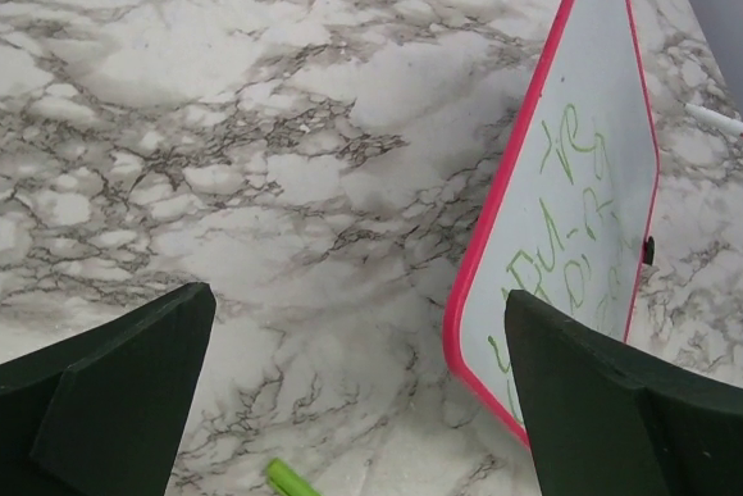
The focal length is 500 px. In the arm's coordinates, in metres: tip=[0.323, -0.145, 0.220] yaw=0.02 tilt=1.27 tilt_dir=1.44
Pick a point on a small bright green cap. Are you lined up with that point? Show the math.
Small bright green cap: pixel (295, 487)
Where the gripper would land, going straight down: (230, 369)
Error right in the image: about 0.045 m
Error up in the image: about -0.070 m
Image right, in the arm's axes = (cos(yaw), sin(yaw)) = (cos(0.02), sin(0.02)) = (1.000, 0.020)
Image up, in the arm's axes = (-sin(yaw), cos(yaw)) = (-0.020, 1.000)
Move = error right * image right + error up * image up = 0.045 * (1.000, 0.020) + (-0.070) * (-0.020, 1.000) = (0.046, -0.069) m
New position = tip + move = (0.323, -0.145) + (0.046, -0.069) = (0.369, -0.214) m
Distance to move = sqrt(0.046^2 + (-0.069)^2) = 0.083 m
Lined up (within 0.02 m)? 0.083 >= 0.02, so no
